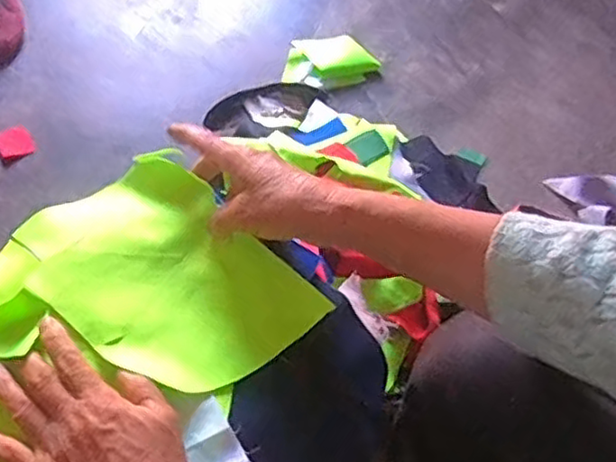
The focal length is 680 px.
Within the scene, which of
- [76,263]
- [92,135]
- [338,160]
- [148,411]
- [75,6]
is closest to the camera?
[148,411]

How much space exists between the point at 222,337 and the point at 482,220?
0.640 ft

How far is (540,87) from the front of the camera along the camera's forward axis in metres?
1.305

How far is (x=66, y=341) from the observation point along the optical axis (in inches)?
17.59

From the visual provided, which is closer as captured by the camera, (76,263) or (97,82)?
(76,263)

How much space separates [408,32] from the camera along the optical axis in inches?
53.17

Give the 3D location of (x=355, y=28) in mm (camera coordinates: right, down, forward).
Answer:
(90, -395, 1336)

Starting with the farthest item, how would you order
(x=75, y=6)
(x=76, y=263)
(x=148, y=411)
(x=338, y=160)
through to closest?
(x=75, y=6) → (x=338, y=160) → (x=76, y=263) → (x=148, y=411)

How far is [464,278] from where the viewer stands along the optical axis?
44.2 centimetres

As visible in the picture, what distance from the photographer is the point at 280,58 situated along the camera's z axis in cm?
129.7

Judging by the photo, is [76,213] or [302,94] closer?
[76,213]

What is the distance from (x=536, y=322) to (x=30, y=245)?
366 mm

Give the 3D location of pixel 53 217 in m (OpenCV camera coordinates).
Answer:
(-0.204, -0.011, 0.528)

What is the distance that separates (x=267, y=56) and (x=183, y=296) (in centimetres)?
89.2

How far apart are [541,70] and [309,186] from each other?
1.019m

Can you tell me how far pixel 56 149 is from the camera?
1105 mm

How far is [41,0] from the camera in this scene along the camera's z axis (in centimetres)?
129.2

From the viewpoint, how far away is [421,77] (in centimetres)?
129.1

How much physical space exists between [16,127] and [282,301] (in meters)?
0.813

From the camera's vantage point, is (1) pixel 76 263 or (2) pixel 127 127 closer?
(1) pixel 76 263

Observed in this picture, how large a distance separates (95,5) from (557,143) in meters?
0.899

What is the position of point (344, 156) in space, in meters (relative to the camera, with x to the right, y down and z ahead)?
(0.051, -0.108, 0.994)

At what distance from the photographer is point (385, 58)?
130.1cm
